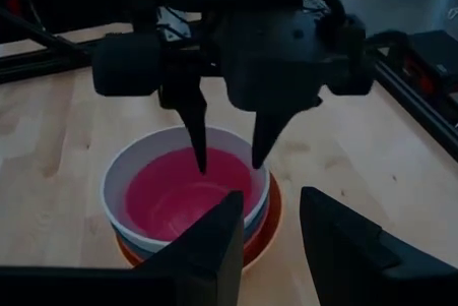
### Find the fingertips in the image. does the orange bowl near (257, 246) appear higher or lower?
lower

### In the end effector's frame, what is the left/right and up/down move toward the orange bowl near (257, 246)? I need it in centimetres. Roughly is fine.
1 centimetre right; 13 centimetres down

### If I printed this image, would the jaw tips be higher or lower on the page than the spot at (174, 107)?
lower

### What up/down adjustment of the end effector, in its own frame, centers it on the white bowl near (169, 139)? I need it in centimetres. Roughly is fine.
6 centimetres down

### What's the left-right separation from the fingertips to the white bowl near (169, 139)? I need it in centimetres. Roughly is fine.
8 centimetres left

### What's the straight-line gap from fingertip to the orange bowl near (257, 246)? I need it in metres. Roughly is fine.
0.19 metres

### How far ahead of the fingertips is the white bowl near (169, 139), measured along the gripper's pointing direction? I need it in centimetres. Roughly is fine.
22 centimetres

